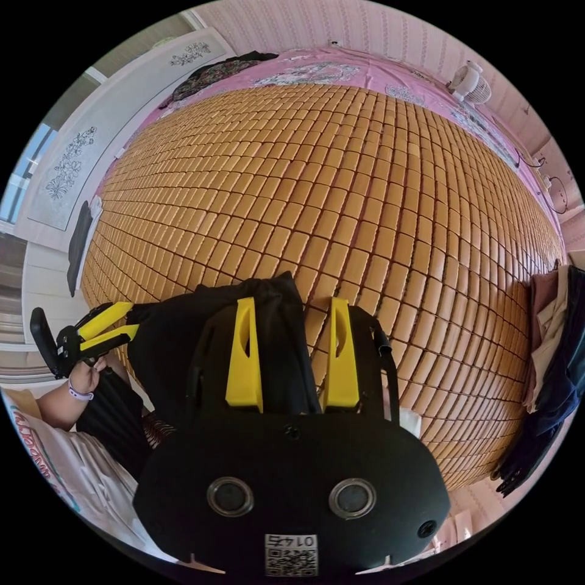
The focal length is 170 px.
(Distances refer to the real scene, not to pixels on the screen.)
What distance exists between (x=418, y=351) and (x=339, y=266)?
0.133 metres

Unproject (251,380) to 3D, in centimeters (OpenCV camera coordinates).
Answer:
(-1.7, 3.4, 6.4)

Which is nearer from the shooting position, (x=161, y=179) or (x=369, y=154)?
(x=369, y=154)

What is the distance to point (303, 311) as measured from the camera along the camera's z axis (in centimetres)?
18.1

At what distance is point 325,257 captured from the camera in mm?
185

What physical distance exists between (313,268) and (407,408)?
0.670ft

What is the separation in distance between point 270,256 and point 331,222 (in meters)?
0.083

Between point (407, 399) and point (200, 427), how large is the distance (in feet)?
0.698

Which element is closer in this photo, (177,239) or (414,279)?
(414,279)

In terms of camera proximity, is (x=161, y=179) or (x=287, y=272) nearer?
(x=287, y=272)

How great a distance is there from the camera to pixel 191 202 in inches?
9.08

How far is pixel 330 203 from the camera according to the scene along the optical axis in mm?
190

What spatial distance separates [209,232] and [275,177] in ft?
0.405

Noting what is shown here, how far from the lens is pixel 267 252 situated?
19.8 cm

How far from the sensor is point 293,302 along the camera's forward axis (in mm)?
182

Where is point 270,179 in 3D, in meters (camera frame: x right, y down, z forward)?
(-0.033, -0.169, 0.210)

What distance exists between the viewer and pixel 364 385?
2.45 inches

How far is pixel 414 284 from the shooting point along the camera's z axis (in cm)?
16.2

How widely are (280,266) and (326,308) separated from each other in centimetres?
7.0

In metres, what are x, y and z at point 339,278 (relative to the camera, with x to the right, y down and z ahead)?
(0.050, -0.020, 0.179)

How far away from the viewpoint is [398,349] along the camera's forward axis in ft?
0.520
